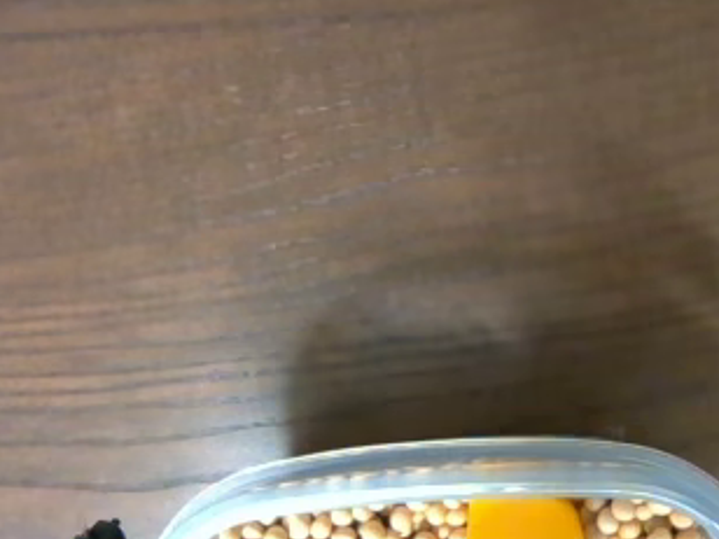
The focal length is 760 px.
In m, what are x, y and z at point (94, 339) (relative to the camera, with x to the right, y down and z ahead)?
(-0.086, 0.024, 0.271)

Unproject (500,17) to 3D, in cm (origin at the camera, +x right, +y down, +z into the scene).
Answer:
(4.4, -7.8, 23.3)

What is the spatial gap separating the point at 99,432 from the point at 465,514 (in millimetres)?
141

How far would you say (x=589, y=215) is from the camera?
23.4 centimetres

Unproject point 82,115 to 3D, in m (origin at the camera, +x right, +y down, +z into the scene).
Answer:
(-0.086, -0.049, 0.262)

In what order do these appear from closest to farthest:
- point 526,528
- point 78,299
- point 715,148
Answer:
point 526,528 < point 715,148 < point 78,299

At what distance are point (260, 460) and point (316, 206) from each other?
0.09 metres

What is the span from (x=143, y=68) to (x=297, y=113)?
0.05 meters

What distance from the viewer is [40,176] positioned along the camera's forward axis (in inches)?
10.52

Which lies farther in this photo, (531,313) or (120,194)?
(120,194)

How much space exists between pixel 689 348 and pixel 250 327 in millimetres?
145

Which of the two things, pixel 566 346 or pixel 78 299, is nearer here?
pixel 566 346

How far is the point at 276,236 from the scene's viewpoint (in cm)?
25.5

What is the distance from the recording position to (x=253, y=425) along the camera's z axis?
0.27 m

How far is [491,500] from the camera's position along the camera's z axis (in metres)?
0.19

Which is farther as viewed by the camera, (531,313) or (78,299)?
(78,299)

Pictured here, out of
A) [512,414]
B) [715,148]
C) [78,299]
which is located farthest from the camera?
[78,299]

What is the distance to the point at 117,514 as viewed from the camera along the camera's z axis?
0.914ft

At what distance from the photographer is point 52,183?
0.875ft

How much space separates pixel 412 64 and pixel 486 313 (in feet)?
0.27

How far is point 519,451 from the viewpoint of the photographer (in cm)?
18.1

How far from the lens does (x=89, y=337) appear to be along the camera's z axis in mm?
271

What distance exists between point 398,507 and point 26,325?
0.492ft
